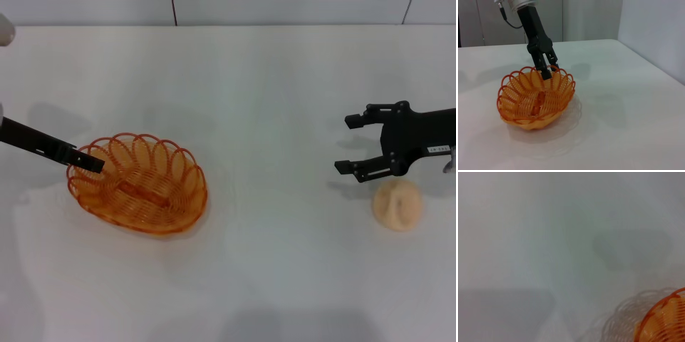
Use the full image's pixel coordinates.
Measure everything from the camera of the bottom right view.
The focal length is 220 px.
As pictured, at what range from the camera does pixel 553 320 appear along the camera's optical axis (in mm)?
216

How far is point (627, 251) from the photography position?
273 mm

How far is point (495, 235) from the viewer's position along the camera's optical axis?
24.2 cm

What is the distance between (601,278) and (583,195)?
12.2 cm

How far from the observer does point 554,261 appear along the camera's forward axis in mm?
245

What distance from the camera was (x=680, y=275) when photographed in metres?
0.28

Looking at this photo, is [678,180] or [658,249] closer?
[658,249]

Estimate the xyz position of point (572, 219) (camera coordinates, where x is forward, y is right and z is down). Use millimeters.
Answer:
(275, 5, -48)

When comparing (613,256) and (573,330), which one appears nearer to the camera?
(573,330)

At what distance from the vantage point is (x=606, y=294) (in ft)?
0.79

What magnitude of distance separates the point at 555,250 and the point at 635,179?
18.2cm

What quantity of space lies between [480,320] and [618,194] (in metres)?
0.24

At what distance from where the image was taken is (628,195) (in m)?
0.32

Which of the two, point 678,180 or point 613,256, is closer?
point 613,256

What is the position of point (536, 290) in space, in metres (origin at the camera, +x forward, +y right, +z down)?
(0.226, -0.034, 0.034)

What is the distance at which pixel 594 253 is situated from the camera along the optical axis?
260mm

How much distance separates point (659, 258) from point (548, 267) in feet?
0.47
